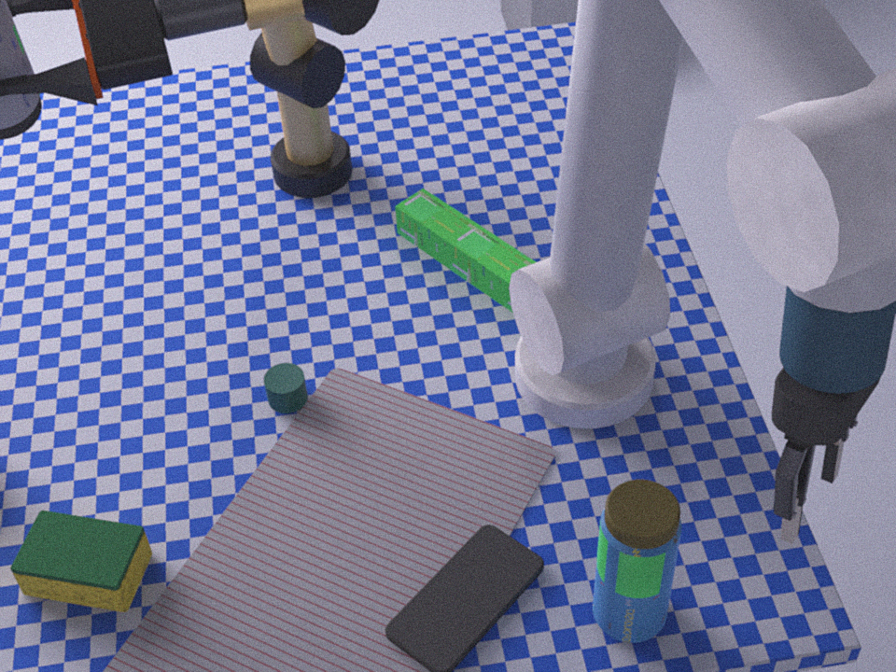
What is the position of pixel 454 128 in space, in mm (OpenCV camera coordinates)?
(7, -248, 1531)

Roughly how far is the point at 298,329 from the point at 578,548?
1.250 ft

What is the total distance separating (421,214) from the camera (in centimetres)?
136.6

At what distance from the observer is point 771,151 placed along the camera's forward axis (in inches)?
27.86

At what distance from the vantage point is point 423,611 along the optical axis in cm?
106.8

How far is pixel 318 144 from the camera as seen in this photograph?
1.421m

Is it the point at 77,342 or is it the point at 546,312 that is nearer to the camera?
the point at 546,312

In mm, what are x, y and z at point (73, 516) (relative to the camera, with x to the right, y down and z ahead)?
(-325, 156, 1110)

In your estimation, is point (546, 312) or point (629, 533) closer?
point (629, 533)

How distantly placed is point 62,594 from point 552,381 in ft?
1.559

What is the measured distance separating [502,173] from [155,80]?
18.78 inches

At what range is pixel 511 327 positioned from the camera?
1.303 m

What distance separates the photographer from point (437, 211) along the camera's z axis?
53.85 inches

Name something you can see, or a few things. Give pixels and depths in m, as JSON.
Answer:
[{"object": "sponge", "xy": [82, 561], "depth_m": 1.078}, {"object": "box", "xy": [460, 245], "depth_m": 1.330}]

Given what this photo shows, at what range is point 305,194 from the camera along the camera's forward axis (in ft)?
4.737

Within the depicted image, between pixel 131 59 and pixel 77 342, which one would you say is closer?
pixel 131 59

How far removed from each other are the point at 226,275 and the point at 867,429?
1.444m

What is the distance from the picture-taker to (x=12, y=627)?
108.3 centimetres
